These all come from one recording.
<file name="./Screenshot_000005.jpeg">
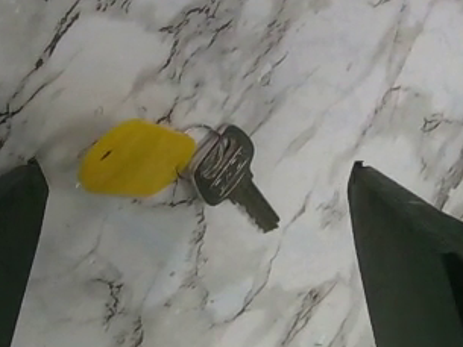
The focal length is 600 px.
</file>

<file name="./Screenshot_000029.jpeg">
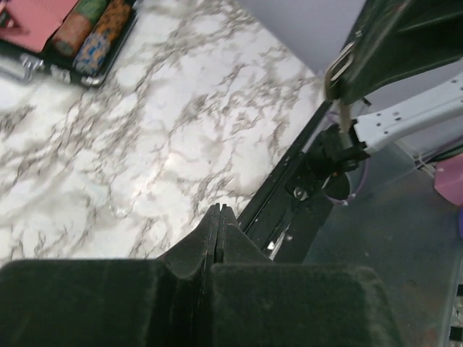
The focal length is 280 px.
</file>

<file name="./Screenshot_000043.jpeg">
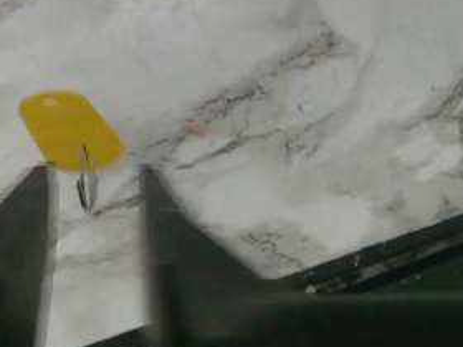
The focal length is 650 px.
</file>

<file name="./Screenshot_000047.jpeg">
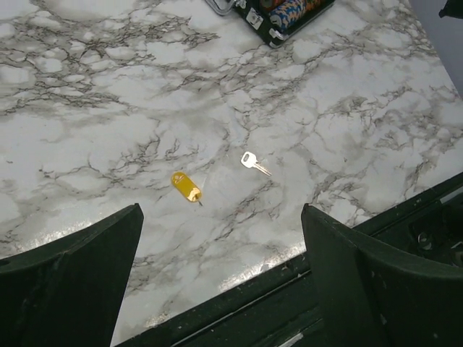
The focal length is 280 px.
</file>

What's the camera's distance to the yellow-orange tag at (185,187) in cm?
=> It's roughly 38.9 cm from the lens.
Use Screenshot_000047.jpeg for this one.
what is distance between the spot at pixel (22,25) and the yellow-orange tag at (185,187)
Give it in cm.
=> My estimate is 30.7 cm.
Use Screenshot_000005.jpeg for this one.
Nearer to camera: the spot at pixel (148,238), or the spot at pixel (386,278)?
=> The nearer one is the spot at pixel (386,278).
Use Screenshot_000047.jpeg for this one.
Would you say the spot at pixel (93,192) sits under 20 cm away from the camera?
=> No.
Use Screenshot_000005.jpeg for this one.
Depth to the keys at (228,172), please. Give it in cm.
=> 19.3 cm.
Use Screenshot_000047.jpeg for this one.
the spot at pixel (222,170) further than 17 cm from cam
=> Yes.
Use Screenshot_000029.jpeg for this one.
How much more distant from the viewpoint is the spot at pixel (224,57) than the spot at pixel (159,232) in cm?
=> Roughly 18.8 cm.
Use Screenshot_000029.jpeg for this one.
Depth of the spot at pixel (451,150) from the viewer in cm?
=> About 72.0 cm from the camera.
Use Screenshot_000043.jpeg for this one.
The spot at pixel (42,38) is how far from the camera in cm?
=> 22.5 cm from the camera.
